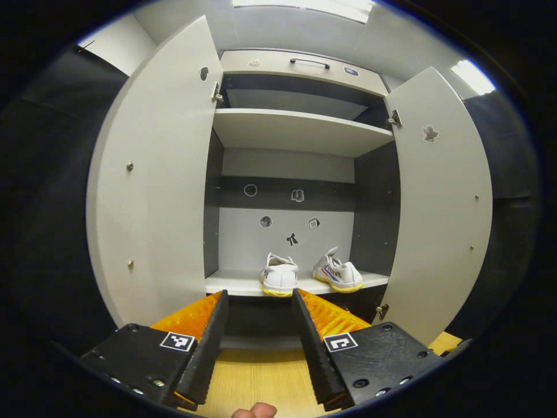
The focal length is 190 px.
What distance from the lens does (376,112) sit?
0.447m

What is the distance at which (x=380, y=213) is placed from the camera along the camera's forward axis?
1.536 feet

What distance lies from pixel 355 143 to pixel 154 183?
1.679 feet

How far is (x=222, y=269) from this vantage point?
0.571 m

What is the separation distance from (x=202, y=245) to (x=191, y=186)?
0.474 feet

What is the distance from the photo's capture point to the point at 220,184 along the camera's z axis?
21.57 inches

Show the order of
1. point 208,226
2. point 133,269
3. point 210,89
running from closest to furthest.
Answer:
point 133,269
point 210,89
point 208,226

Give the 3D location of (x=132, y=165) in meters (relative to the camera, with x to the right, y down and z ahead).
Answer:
(-0.127, -0.044, 0.122)

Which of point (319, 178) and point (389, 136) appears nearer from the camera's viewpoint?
point (389, 136)

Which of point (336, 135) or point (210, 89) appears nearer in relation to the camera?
point (210, 89)

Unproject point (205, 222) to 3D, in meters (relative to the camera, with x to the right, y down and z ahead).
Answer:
(-0.164, 0.035, 0.394)

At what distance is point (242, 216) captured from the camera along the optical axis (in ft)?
1.900

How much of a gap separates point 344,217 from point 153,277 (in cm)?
59.0

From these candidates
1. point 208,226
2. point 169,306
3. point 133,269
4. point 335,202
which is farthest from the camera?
point 335,202

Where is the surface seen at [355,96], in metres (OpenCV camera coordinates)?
(0.246, -0.391, 0.436)

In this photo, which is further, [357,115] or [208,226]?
[357,115]

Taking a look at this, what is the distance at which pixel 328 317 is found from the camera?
0.094m

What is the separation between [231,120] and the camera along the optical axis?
38.0cm

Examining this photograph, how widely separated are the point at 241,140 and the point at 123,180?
1.442 feet

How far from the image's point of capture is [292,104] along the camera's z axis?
524 millimetres

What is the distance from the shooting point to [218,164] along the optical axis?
0.496m

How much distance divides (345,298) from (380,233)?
12.82 inches

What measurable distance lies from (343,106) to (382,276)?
1.965ft
